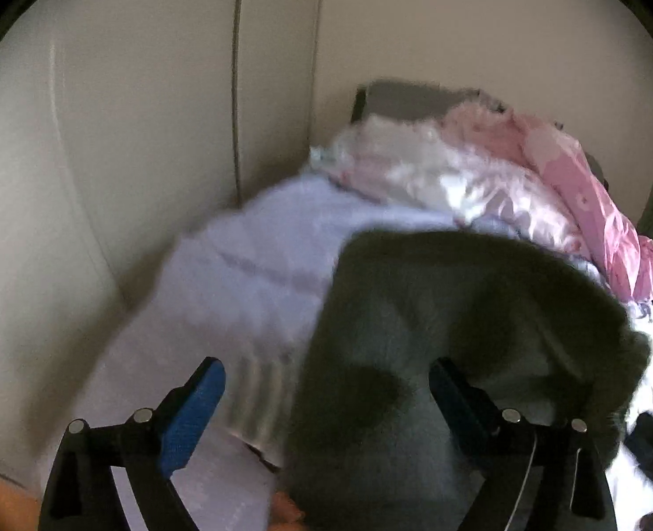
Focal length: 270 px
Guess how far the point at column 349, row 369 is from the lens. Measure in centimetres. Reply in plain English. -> From the viewpoint of this photo, the point at column 349, row 369 is 12.5 centimetres away.
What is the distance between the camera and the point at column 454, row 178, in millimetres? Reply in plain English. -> The range from the camera to the point at column 454, row 178 is 642 millimetres.
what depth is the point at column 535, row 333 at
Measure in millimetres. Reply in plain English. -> The camera is separated from the point at column 535, row 333 by 120 millimetres.
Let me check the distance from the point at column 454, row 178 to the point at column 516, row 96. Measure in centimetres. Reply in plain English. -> Measured point to point, the point at column 454, row 178 and the point at column 516, row 96 are 148.4 centimetres apart.
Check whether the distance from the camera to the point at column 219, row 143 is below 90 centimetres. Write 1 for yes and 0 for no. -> 0
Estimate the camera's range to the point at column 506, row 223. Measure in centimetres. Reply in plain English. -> From the lens, the point at column 506, row 223 is about 60.9 centimetres away.
